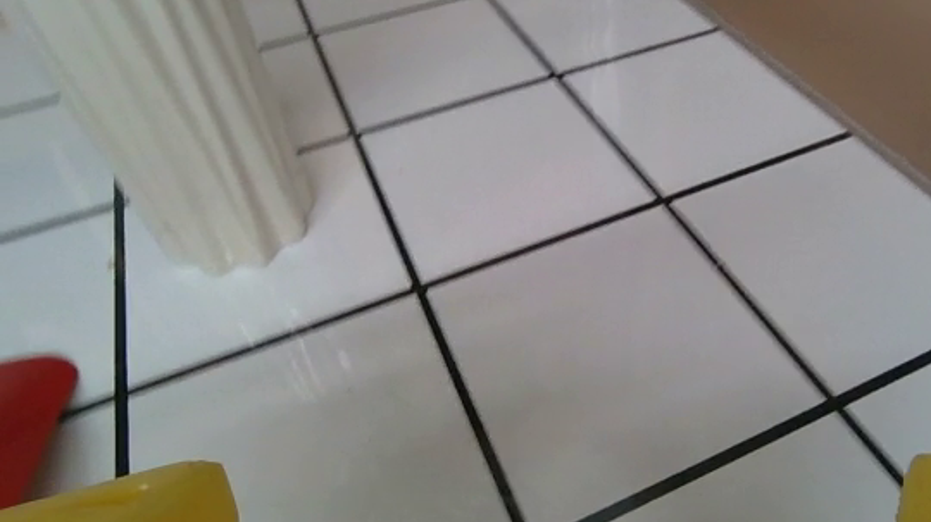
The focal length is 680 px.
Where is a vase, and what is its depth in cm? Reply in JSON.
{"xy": [156, 49], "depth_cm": 18.7}
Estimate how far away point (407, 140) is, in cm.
30.1
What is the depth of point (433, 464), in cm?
19.6
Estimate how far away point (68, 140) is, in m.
0.313
